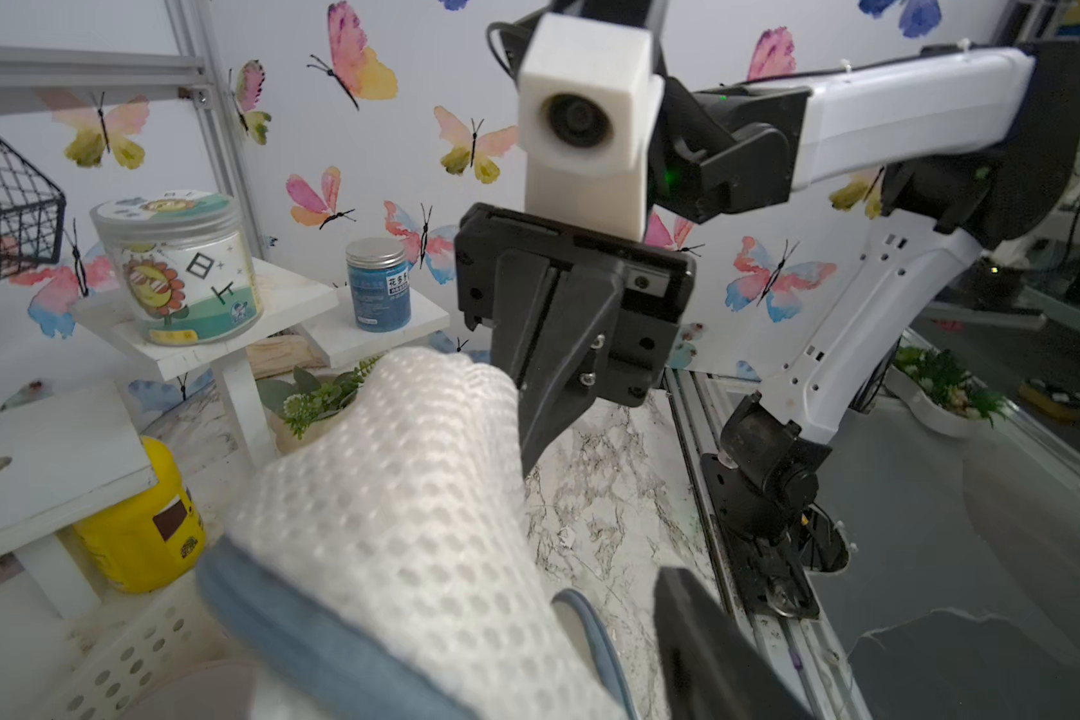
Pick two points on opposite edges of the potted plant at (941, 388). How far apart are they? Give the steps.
True size ≈ 11.0 cm
Opposite edges: (917, 418), (962, 365)
Size in pixels = √((962 - 917)² + (418 - 365)²) = 70 px
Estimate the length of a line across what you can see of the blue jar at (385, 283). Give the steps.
True size ≈ 6.2 cm
Opposite edges: (350, 287), (408, 281)
Size in pixels = √((408 - 350)² + (287 - 281)²) = 58 px
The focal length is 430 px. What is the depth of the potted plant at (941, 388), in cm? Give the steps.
Depth = focal length · true size / size in pixels = 430 · 11.0 / 70 = 67.6 cm
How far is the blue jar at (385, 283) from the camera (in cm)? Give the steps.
Depth = focal length · true size / size in pixels = 430 · 6.2 / 58 = 46.0 cm
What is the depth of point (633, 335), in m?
0.17
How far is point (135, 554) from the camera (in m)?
0.36
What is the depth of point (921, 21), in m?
0.53
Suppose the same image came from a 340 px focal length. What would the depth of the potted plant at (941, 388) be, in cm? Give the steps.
Depth = focal length · true size / size in pixels = 340 · 11.0 / 70 = 53.4 cm
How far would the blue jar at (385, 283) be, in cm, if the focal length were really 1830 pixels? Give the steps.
Depth = focal length · true size / size in pixels = 1830 · 6.2 / 58 = 195.6 cm
